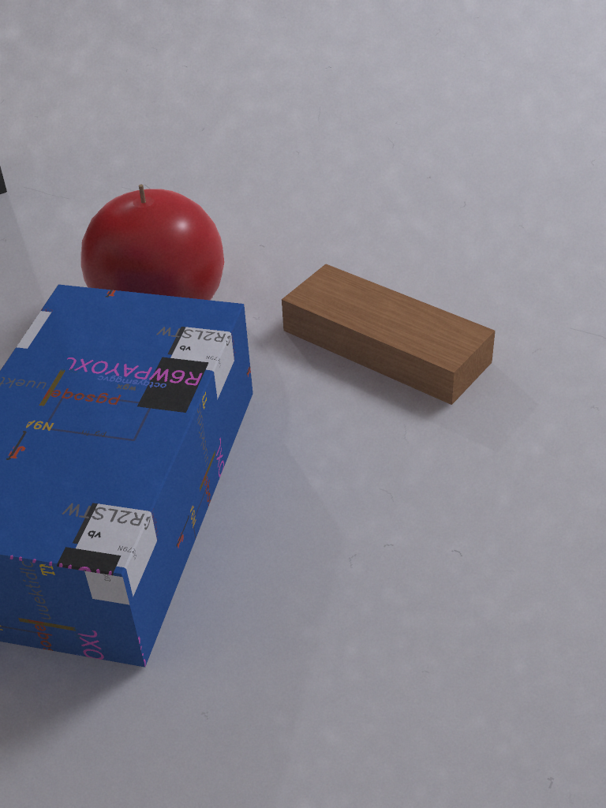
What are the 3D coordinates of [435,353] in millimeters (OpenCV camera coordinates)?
(69, -27, 547)

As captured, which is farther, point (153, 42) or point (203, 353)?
point (153, 42)

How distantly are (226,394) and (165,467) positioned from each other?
0.081m

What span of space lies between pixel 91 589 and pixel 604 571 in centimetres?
22.4

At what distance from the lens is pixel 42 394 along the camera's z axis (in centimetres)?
47.6

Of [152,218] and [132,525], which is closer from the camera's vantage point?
[132,525]

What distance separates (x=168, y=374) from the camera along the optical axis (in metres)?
0.483

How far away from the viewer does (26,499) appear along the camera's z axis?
1.405 feet

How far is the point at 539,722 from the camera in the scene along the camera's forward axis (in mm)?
411

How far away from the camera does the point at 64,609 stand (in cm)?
42.1

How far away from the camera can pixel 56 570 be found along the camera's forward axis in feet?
1.325

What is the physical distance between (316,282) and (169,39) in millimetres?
421

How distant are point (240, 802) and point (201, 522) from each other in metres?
0.140

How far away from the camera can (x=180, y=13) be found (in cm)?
95.7

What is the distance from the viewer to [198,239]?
569mm

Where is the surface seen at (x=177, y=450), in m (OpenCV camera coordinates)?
(-0.053, 0.020, 0.446)

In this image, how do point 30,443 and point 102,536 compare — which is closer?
point 102,536
